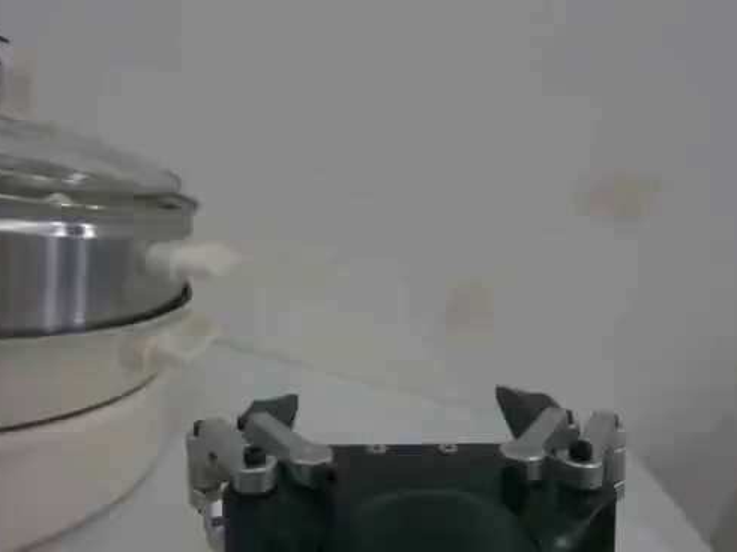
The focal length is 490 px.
Tell me the depth offset from the steamer at (15, 276) to point (129, 428).
A. 29 mm B. 160 mm C. 91 mm D. 51 mm

C

Find the real distance, not the image one, between the steamer at (15, 276) and point (619, 329).
A. 304 mm B. 624 mm C. 148 mm D. 1282 mm

B

Find the distance between point (695, 281) and the camera.
A. 594 mm B. 294 mm

A

How far away does point (619, 329) sit from the point where this was shot?
A. 985 mm B. 617 mm

B

